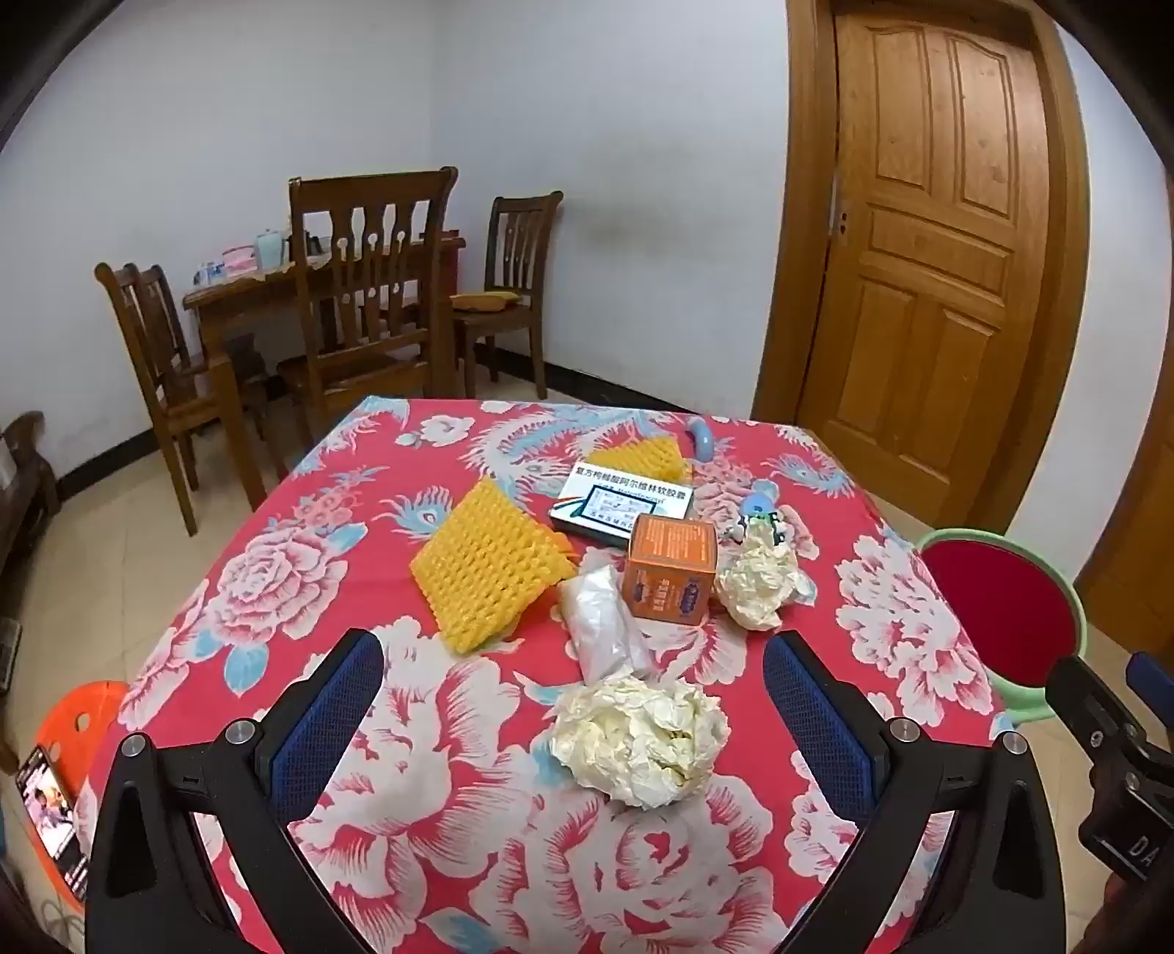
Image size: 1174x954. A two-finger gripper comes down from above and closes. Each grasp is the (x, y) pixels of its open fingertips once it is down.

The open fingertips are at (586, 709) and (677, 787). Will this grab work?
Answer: No

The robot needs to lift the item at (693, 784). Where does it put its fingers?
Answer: [[539, 718], [728, 766]]

